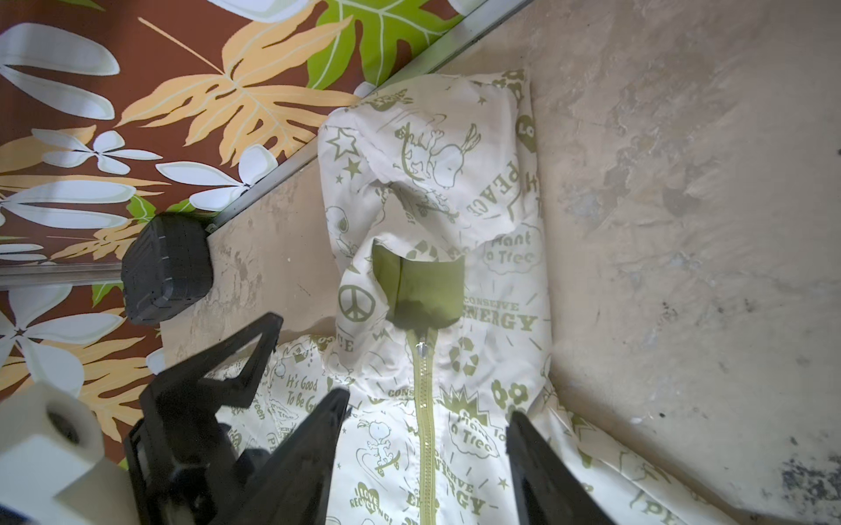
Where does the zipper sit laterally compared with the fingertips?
right 0.004 meters

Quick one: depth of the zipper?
0.263 meters

